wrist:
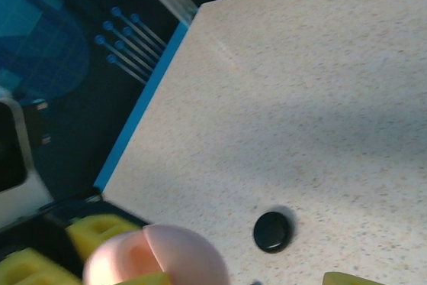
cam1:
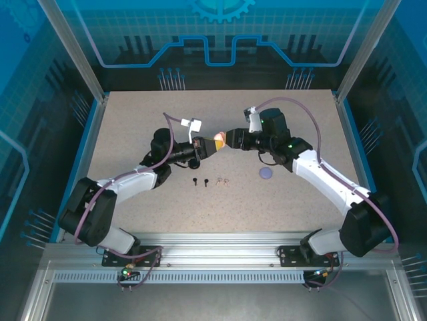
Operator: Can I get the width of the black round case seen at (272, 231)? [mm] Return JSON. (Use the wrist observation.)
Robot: {"result_mm": 48}
